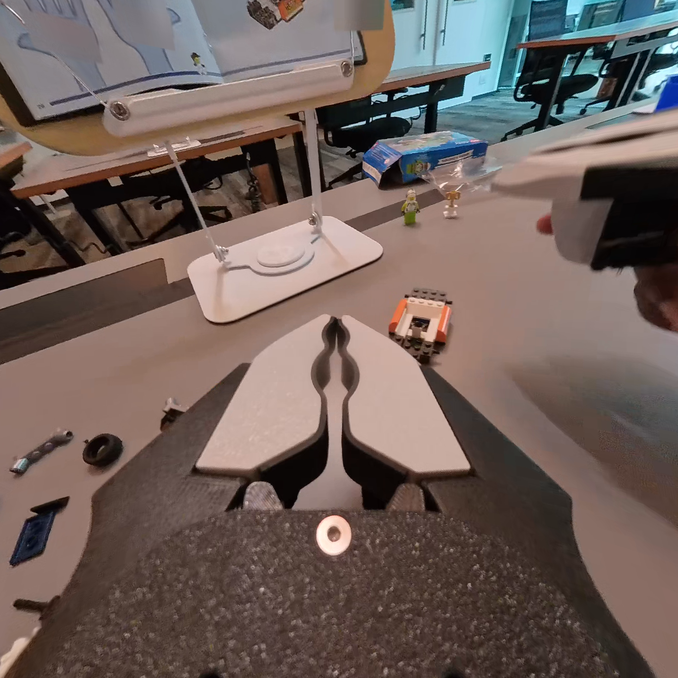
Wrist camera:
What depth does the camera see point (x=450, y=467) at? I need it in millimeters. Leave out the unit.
64
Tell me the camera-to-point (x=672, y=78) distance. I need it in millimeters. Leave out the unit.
448
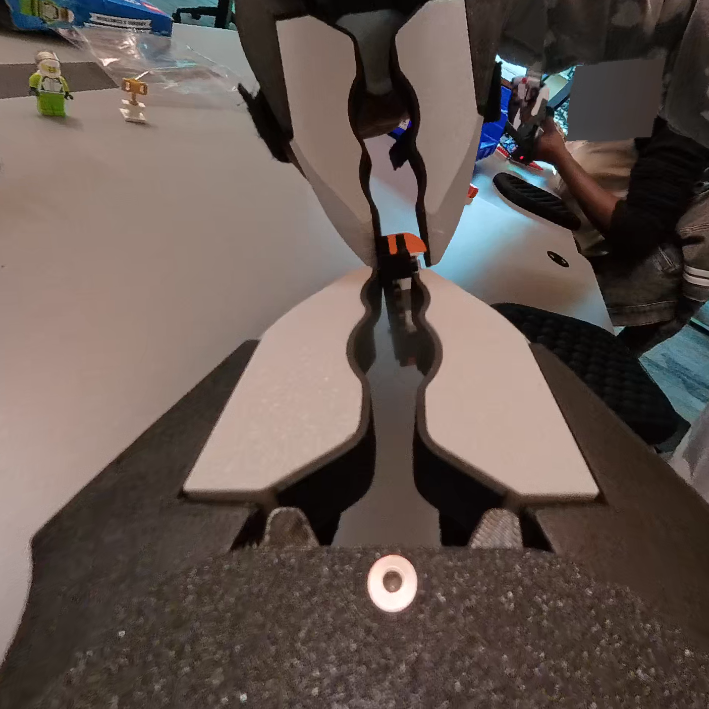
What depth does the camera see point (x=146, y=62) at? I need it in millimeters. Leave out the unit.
405
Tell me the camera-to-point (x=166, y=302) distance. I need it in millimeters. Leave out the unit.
239
